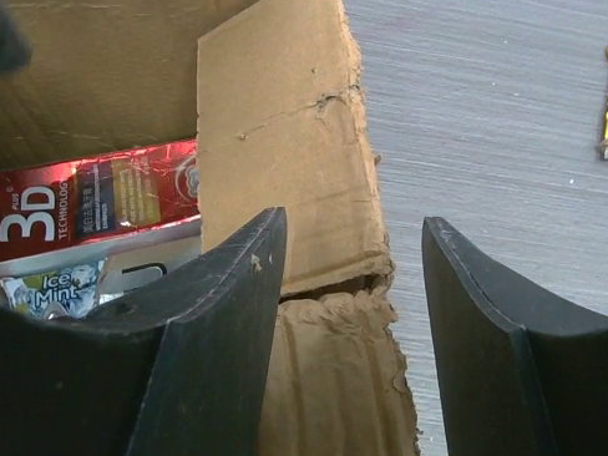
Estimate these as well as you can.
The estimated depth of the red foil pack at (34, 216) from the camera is 10 inches.
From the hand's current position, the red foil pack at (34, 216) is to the left.
